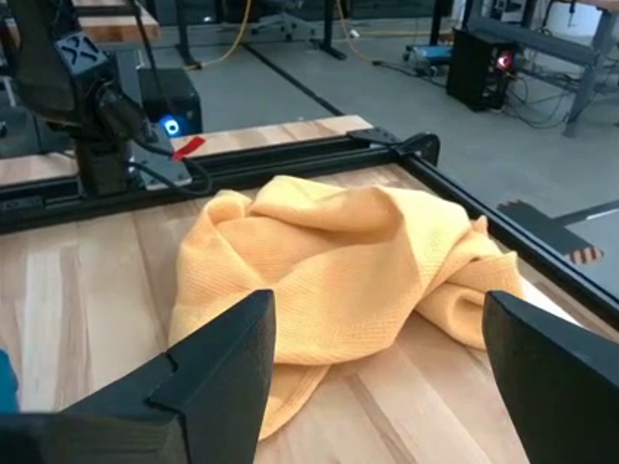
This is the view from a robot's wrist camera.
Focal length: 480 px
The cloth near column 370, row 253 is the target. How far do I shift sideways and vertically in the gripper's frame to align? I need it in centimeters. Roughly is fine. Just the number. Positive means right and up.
(1, -11)
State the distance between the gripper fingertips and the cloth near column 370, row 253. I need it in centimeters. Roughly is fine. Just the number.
31
